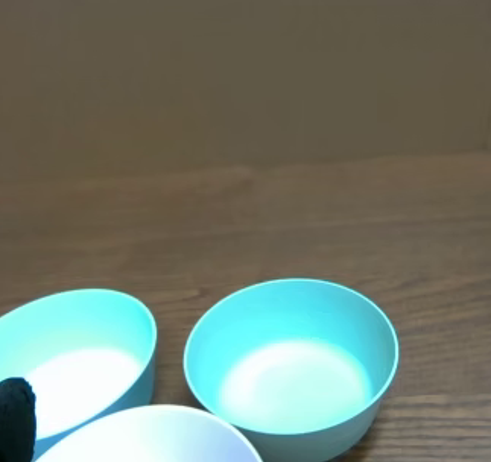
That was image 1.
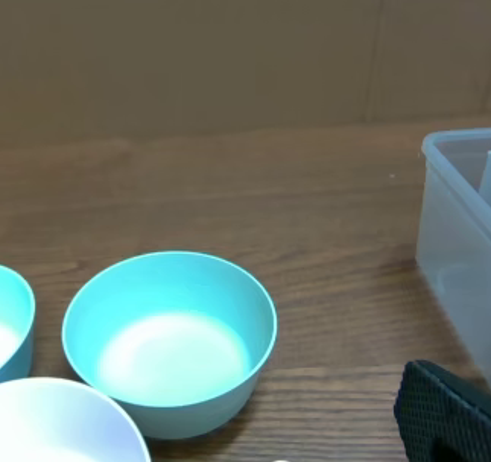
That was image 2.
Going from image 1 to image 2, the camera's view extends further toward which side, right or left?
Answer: Right.
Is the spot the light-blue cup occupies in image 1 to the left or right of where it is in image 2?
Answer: Right.
